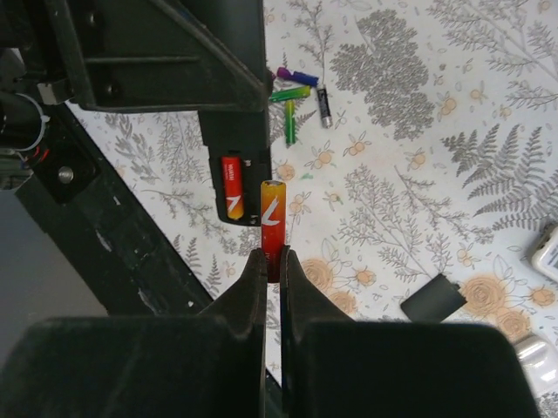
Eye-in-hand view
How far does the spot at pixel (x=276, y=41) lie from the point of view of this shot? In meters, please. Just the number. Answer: 0.355
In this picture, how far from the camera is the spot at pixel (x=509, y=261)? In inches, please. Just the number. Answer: 13.3
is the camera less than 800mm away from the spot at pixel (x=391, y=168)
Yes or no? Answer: Yes
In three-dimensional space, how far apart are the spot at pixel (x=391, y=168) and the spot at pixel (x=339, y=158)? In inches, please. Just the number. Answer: 2.1
